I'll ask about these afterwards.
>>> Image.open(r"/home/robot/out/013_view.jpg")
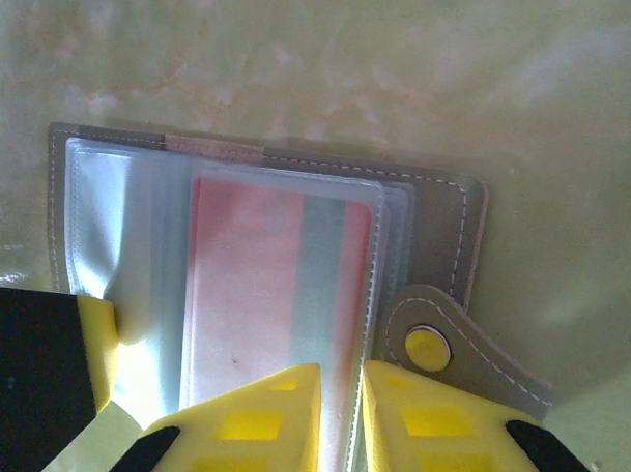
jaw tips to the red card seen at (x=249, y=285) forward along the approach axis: 3 centimetres
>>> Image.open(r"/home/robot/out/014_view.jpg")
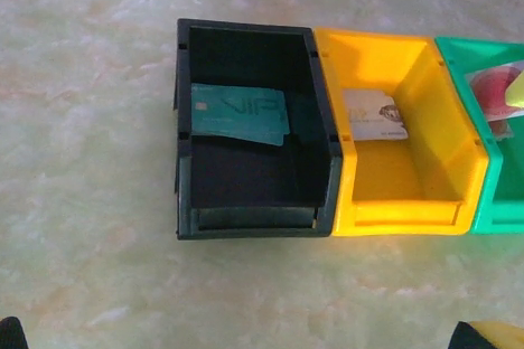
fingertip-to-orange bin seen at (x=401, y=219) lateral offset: 13 centimetres right
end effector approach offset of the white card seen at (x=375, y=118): 34 centimetres
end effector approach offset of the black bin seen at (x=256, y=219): 21 centimetres
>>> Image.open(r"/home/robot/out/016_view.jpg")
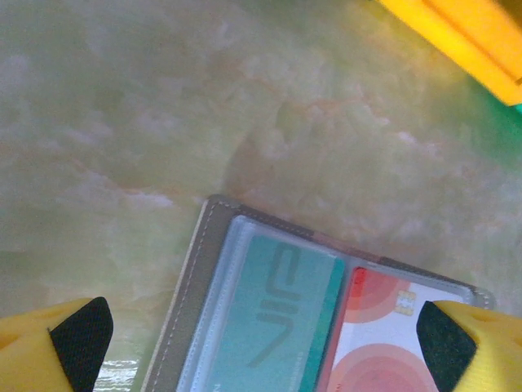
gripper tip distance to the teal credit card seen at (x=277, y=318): 6 centimetres
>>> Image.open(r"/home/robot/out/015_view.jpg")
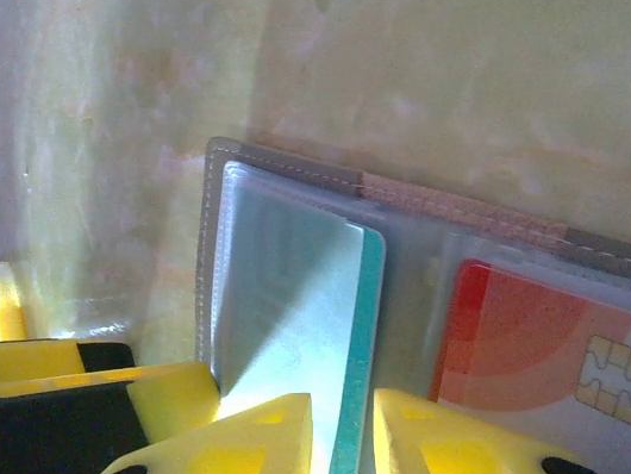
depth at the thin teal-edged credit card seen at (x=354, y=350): 11 centimetres
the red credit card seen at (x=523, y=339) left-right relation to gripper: right
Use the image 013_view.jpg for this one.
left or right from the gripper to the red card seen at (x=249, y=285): left
